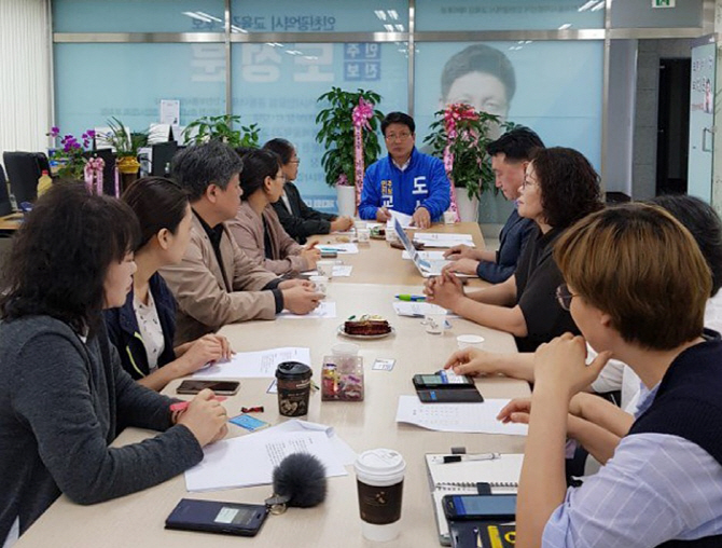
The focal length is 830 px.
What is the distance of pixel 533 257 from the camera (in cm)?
306

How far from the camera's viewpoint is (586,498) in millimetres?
1159

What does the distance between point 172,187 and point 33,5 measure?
23.7ft

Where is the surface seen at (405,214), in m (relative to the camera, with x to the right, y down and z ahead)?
(0.32, -0.43, 5.93)

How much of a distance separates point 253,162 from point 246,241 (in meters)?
0.41

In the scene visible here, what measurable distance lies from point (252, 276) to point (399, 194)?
2.62 m

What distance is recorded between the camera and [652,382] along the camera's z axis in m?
1.30

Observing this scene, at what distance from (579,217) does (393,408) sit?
1.17 meters

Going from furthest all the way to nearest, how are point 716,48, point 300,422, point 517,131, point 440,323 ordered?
point 716,48 > point 517,131 > point 440,323 > point 300,422

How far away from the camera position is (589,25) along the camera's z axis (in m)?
8.34

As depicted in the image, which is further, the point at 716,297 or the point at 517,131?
the point at 517,131

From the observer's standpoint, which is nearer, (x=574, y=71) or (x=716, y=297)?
(x=716, y=297)

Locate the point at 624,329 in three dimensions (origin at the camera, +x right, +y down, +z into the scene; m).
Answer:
(0.40, 0.09, 1.27)

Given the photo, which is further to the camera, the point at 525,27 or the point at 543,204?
the point at 525,27

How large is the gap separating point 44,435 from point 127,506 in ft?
0.64

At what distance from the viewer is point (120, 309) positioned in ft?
7.50

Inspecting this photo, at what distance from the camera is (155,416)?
1886 mm

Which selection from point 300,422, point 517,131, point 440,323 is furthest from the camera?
point 517,131

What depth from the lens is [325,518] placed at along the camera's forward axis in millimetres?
1453

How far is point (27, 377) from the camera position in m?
1.48

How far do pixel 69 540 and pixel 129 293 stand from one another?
1089 mm

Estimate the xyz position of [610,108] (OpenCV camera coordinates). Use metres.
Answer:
(3.60, -2.38, 11.91)

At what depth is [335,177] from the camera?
8.60 m
